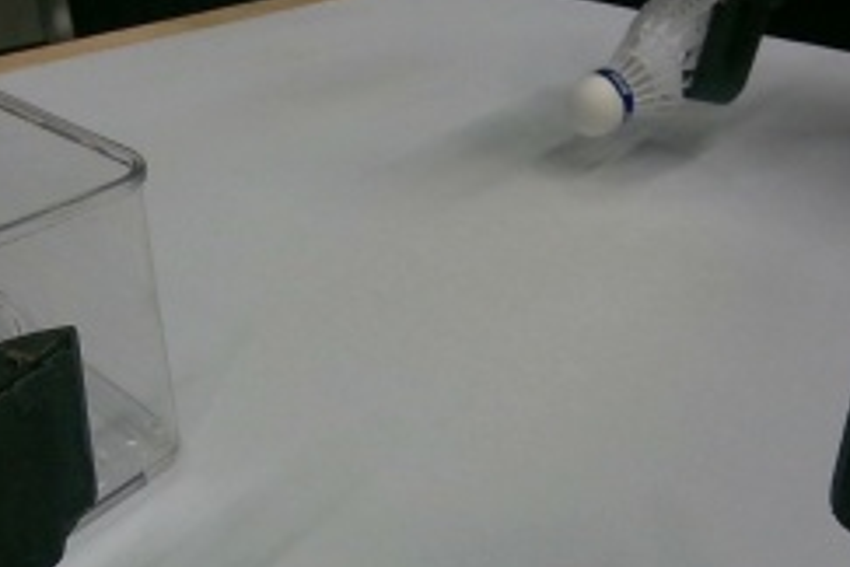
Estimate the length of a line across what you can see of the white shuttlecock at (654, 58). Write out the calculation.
Physical span ≈ 3.2 cm
Edge pixels: (627, 35), (683, 83)
Span in the image = sqrt((683 - 627)^2 + (83 - 35)^2) = 74 px
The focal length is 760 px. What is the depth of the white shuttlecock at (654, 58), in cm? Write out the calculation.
Depth = focal length * physical span / span in the image = 760 * 3.2 / 74 = 32.9 cm
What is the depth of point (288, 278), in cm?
26.4
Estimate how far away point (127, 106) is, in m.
0.392
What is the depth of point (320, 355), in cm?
23.0
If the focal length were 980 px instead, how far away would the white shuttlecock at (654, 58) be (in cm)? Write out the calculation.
Depth = focal length * physical span / span in the image = 980 * 3.2 / 74 = 42.4 cm
